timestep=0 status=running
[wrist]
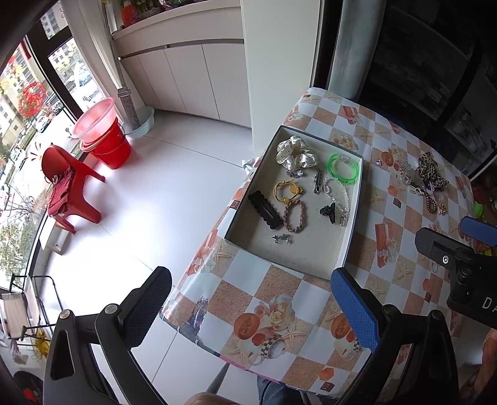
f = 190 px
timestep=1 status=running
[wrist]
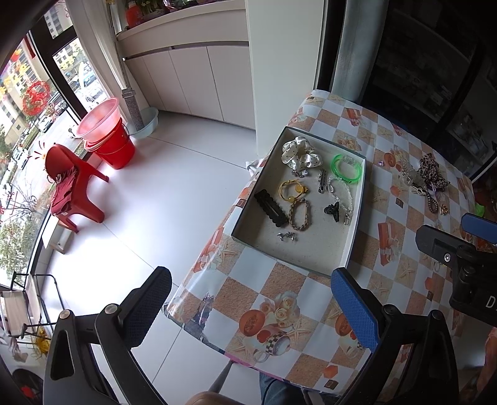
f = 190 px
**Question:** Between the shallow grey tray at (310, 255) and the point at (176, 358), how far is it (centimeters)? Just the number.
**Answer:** 92.0

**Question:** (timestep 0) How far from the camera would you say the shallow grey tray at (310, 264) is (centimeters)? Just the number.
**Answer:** 32.7

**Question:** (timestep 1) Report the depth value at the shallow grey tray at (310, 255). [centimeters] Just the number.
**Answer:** 33.6

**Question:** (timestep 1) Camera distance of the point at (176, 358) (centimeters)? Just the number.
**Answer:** 72.1

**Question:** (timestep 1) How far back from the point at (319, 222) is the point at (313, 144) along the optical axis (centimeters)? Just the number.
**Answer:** 6.8

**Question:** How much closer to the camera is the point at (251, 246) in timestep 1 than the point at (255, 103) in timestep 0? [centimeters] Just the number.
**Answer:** 43.0

